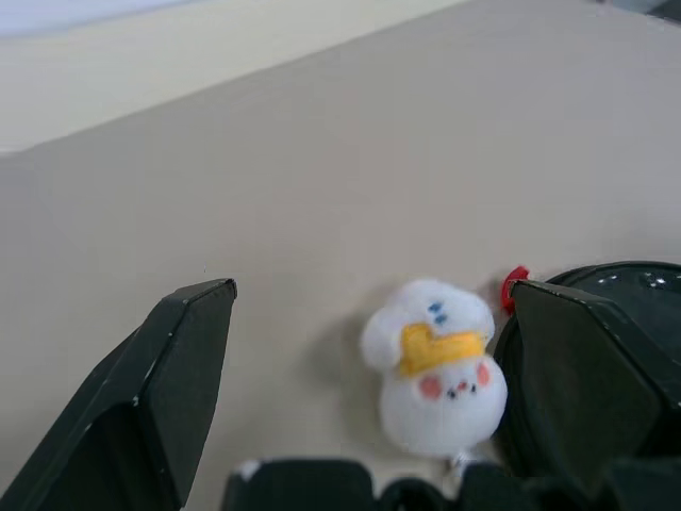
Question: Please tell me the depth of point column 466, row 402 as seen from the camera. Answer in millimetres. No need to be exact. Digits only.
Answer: 161

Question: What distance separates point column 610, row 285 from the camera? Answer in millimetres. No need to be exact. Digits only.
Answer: 217

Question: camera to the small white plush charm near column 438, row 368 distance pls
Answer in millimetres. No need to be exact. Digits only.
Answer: 166

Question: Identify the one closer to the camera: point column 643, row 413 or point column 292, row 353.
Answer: point column 643, row 413

